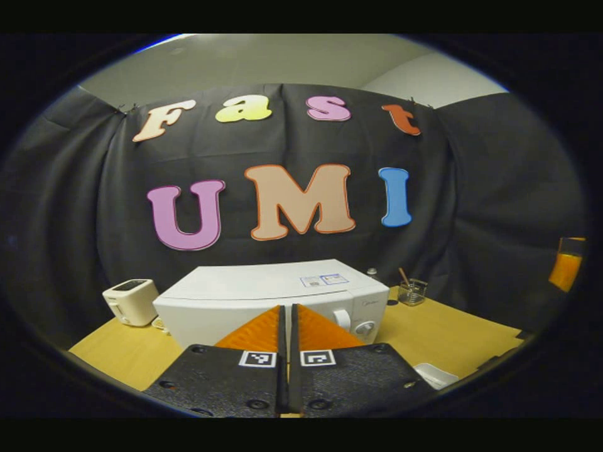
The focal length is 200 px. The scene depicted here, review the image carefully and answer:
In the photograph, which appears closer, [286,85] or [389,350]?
[389,350]

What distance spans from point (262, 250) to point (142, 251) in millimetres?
364

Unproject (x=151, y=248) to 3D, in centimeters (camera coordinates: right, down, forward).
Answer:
(-42.4, 7.1, 45.1)

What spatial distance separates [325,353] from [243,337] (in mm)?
42

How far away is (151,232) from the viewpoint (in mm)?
452

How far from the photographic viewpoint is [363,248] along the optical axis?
1.806 ft

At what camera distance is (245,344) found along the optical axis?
0.075m

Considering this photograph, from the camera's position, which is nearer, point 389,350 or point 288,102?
point 389,350

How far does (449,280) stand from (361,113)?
73.3 centimetres

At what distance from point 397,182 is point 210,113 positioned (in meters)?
0.619

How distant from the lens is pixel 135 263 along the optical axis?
1.430ft

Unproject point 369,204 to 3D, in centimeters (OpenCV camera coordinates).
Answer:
(19.4, -7.0, 54.8)

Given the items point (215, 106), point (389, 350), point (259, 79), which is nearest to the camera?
point (389, 350)

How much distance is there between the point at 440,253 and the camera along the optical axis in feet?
1.909

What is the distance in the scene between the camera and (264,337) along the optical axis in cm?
8.3

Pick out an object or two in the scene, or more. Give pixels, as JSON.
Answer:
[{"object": "toaster", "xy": [131, 301]}, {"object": "cup", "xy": [411, 292]}]

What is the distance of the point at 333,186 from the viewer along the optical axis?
0.523 metres

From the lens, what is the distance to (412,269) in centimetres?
57.5
